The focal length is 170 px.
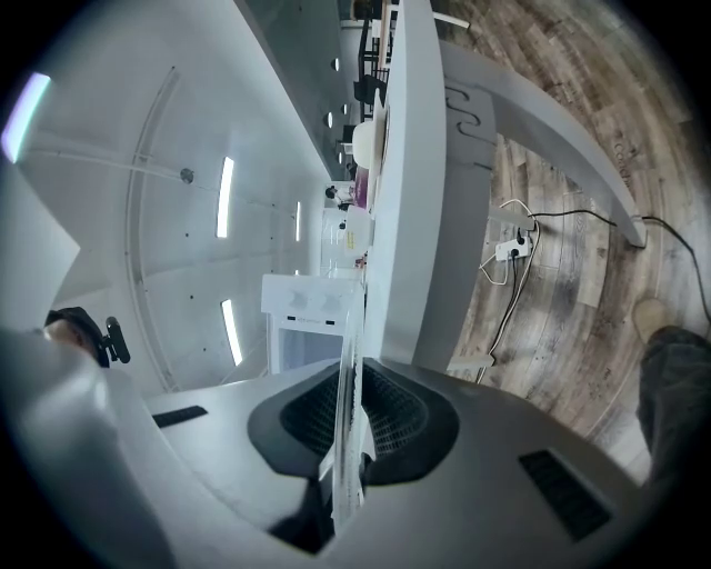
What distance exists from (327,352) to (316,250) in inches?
209.15

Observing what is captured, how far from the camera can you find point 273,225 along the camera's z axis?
4.579m

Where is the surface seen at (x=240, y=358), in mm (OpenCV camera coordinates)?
(-2175, 1444, 2543)

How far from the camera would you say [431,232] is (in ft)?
0.259

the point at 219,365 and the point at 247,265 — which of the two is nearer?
the point at 219,365

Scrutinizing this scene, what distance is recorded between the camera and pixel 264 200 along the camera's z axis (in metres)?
3.854

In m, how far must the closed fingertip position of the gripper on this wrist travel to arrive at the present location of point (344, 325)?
0.301

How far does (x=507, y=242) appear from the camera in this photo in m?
0.663

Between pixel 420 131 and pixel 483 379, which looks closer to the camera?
pixel 420 131

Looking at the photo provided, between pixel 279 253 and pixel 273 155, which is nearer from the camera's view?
pixel 273 155

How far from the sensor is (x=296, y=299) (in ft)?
1.212

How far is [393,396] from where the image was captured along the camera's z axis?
79 mm

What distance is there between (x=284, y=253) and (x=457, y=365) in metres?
5.698

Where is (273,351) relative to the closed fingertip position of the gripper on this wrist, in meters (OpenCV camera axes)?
(-0.225, 0.143, 0.302)

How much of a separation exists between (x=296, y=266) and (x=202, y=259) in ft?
11.375

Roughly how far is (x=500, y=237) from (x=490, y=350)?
629 millimetres

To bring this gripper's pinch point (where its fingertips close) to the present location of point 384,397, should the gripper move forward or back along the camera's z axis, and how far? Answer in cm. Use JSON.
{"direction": "back", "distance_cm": 2.1}

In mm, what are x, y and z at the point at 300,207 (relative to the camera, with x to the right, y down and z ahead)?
(-1967, -2444, 5224)

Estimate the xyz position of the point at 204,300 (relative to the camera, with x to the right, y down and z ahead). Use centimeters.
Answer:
(-289.9, 39.2, 249.6)

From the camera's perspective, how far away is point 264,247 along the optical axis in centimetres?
434.7

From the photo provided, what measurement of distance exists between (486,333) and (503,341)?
0.146 m

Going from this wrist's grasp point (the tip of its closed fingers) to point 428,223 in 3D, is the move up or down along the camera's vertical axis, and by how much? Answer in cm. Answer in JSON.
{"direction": "up", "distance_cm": 8.1}

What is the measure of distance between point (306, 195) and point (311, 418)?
20.011 feet

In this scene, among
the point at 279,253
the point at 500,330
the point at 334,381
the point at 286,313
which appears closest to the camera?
the point at 334,381

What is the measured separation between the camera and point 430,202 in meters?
0.075

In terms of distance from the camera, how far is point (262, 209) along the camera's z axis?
3.914 m

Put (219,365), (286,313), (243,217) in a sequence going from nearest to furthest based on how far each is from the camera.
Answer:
(286,313) → (219,365) → (243,217)
